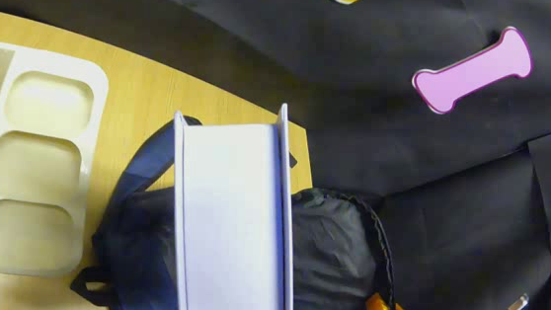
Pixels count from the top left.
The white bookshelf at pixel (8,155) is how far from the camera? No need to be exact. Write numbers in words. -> nineteen centimetres
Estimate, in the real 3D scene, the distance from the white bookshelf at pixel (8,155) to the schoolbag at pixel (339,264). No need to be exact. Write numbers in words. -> thirty-five centimetres
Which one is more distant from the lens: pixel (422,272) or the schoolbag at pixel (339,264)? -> pixel (422,272)
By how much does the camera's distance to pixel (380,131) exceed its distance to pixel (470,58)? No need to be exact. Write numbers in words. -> twenty-six centimetres
